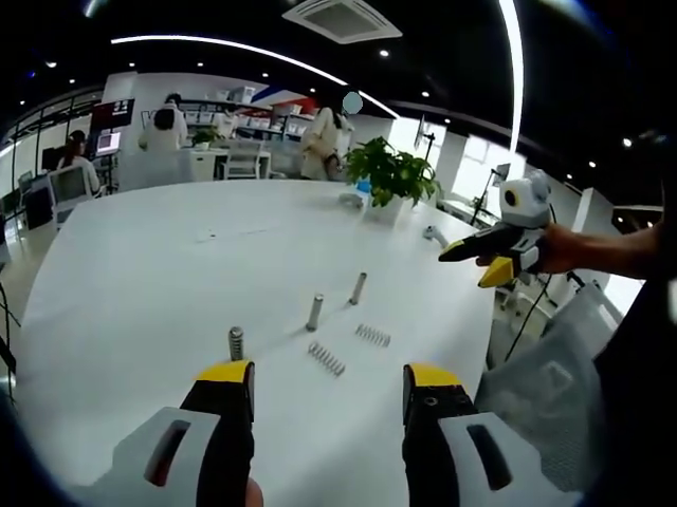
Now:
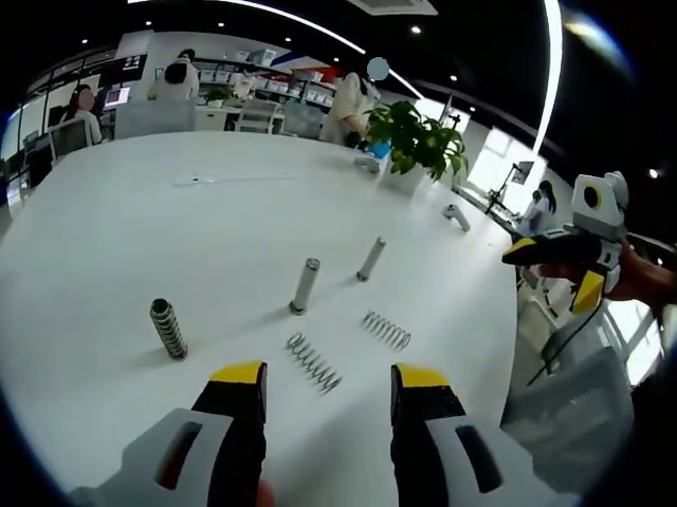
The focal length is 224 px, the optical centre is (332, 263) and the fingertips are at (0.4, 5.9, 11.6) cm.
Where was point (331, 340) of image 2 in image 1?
[336, 346]
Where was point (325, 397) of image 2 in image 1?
[336, 381]
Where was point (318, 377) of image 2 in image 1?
[331, 369]
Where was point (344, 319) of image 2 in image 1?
[343, 332]
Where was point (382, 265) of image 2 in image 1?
[368, 291]
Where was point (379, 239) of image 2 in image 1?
[362, 272]
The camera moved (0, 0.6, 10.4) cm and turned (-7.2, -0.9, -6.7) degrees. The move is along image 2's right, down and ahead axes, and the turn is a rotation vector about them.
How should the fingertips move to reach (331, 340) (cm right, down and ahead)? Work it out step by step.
Same point in image 1: (336, 346)
Lens distortion: too large to triangulate
Depth by eye ≈ 19.1 cm
Right of the camera ≈ -0.1 cm
Down from the camera ≈ 6.9 cm
Offset = (right, down, depth) - fingertips = (-0.1, 6.9, 19.1) - (0.4, 5.9, 11.6) = (-0.5, 1.0, 7.5) cm
Between the fingers? no
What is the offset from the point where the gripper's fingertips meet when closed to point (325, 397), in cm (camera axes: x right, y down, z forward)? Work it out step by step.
Same point in image 1: (336, 381)
Lens distortion: large, but it mostly cancels out here
With the camera's turn undone = (336, 381) rotated by (7.2, 0.9, 6.7) degrees = (328, 347)
Shift in y = 347 - 397 = -50 px
Pixels from centre = 347 - 263 = 84 px
Depth = (focal length × move down - pixels from centre × move ahead) / shift = (224 × 0.6 - 84 × 10.4) / (-50) = (134.4 - 873.6) / (-50) = -739.2 / (-50) = 14.8 cm
Right of the camera ≈ -0.5 cm
Down from the camera ≈ 10.2 cm
Offset = (right, down, depth) - fingertips = (-0.5, 10.2, 14.8) - (0.4, 5.9, 11.6) = (-0.9, 4.3, 3.2) cm
Between the fingers? no
